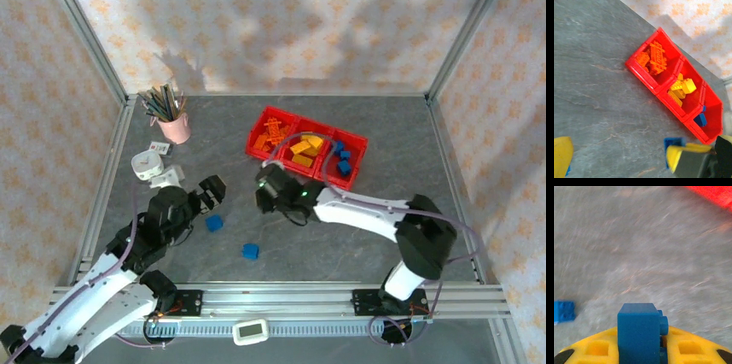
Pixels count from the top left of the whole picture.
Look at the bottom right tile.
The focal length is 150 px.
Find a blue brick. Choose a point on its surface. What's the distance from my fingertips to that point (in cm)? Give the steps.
Where the fingertips would meet: at (645, 333), depth ≈ 9.3 cm
Blue brick: at (639, 333), depth ≈ 6.8 cm
Forward = object depth - fingertip depth = 6.8 - 9.3 = -2.5 cm
Right of the fingertips ≈ -0.3 cm
Down from the fingertips ≈ -0.9 cm
Total distance = √(forward² + right² + down²) = √((-2.5)² + (-0.3)² + (-0.9)²) = 2.7 cm
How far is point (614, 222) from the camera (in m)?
0.247
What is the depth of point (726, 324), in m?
0.176
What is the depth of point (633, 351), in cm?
6.7
